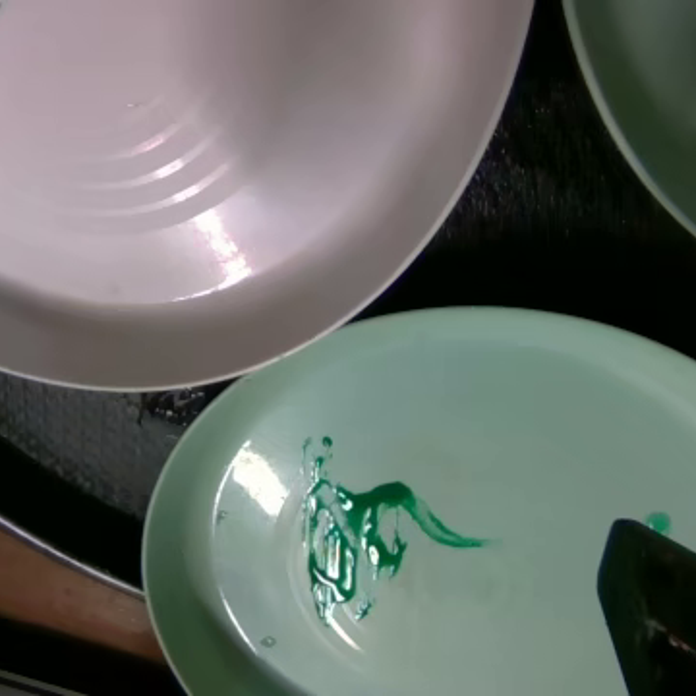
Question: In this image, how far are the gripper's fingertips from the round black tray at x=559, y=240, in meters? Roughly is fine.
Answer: About 0.10 metres.

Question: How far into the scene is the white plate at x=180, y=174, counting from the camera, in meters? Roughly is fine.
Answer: That's 0.15 metres.

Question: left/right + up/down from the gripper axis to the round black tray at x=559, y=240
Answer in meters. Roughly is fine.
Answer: The in-plane displacement from the gripper axis to the round black tray at x=559, y=240 amounts to 0.07 metres to the right and 0.03 metres up.

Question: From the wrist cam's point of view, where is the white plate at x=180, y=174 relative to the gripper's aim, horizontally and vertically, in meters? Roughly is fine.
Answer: Move 0.02 metres to the left and 0.05 metres up to align with the white plate at x=180, y=174.

